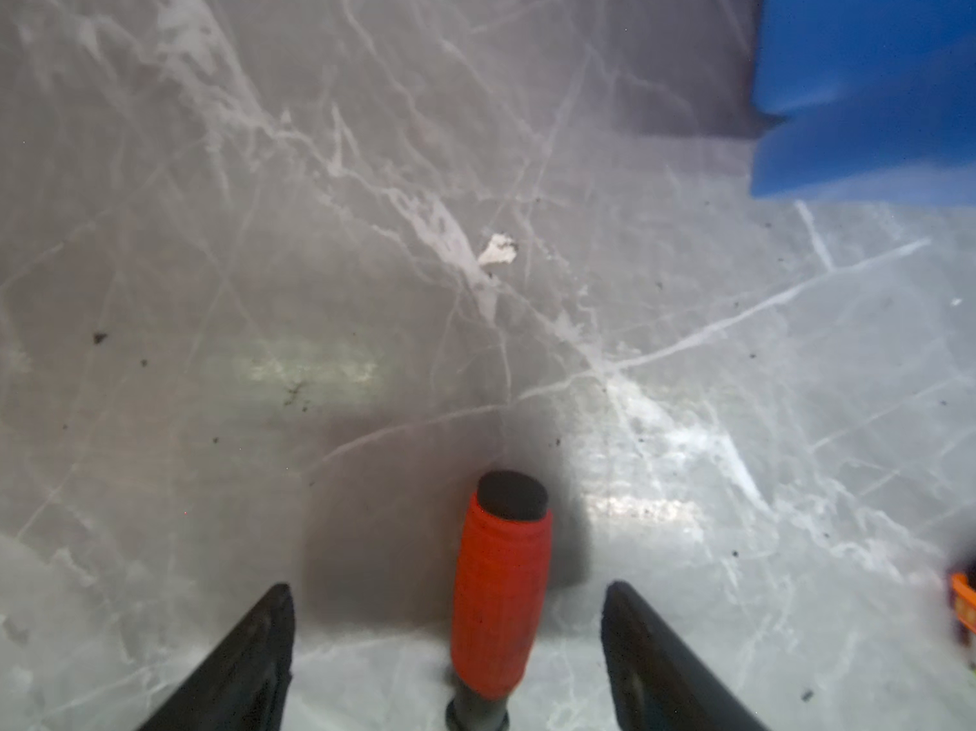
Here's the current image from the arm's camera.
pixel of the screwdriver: [501, 598]
